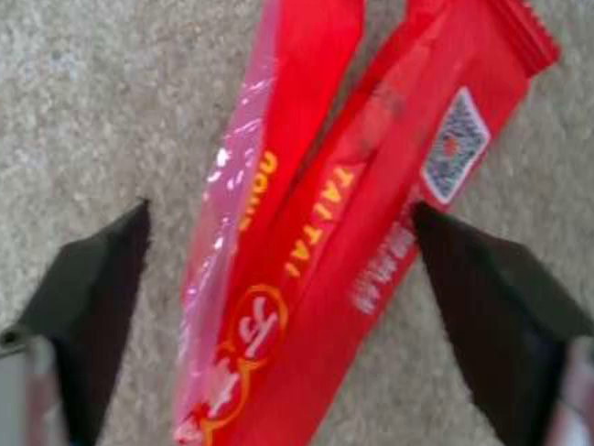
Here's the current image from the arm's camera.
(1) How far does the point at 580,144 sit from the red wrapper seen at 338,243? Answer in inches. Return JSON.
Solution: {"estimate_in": 3.3}
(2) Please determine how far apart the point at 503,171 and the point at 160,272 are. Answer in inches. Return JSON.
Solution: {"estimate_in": 4.9}
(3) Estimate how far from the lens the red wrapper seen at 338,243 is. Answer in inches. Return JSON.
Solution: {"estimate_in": 5.5}
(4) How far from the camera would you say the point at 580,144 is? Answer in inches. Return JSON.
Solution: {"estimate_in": 6.1}
